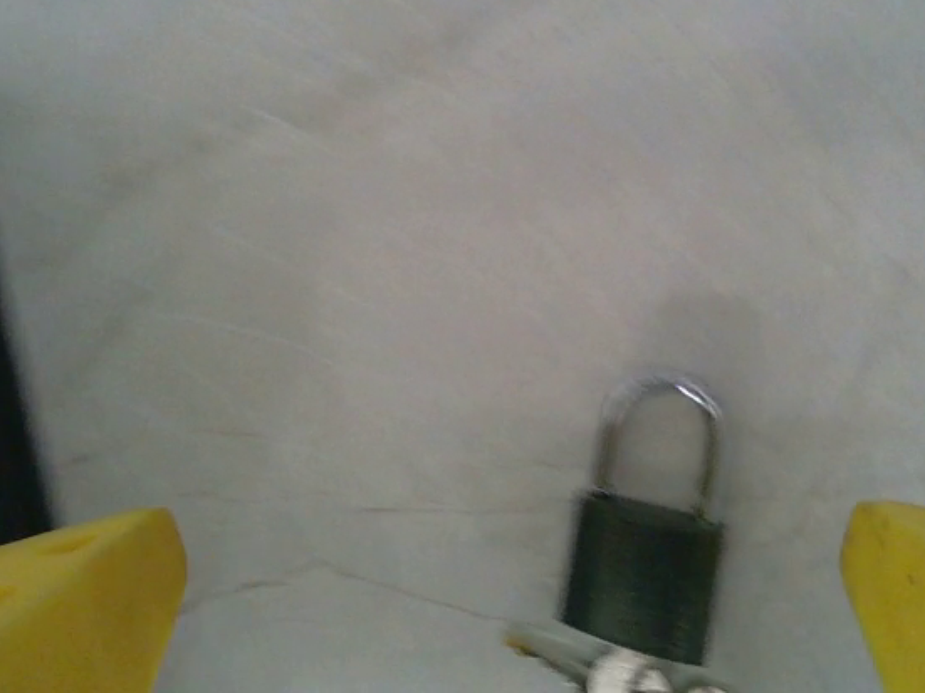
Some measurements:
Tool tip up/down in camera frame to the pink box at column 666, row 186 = no pink box in this image
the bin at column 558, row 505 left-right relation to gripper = not in this picture
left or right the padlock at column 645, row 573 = right
